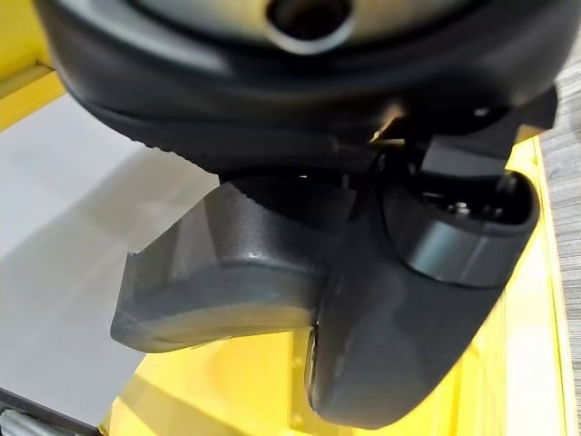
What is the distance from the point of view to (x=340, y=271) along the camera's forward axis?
3.28 inches

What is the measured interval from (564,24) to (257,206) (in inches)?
3.29

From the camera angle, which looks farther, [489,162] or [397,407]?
[397,407]

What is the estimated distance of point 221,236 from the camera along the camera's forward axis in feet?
0.315

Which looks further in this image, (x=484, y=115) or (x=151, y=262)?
(x=151, y=262)

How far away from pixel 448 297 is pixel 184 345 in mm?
120

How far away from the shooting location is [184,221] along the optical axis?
0.113 meters

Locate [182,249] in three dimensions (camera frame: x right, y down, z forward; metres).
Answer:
(-0.048, 0.008, 0.108)

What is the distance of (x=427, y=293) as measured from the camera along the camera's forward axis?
0.234 feet

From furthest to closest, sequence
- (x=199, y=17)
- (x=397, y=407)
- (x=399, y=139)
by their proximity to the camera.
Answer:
(x=397, y=407) → (x=399, y=139) → (x=199, y=17)

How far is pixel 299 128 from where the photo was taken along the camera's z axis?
65 millimetres

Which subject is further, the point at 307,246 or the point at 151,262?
the point at 151,262

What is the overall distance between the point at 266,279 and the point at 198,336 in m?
0.055

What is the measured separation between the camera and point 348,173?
0.093 m

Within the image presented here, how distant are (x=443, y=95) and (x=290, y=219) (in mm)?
56

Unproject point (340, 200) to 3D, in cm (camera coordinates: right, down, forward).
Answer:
(1.3, -1.0, 9.6)

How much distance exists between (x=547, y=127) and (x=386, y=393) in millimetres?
88

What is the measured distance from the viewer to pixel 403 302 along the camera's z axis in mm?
73

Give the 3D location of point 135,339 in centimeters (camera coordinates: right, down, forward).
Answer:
(-8.2, 5.3, 13.2)

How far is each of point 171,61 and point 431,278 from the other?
7.5 cm

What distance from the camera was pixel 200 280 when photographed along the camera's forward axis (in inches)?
3.85

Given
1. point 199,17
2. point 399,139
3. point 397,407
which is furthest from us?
point 397,407

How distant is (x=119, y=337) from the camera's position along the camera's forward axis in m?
0.136
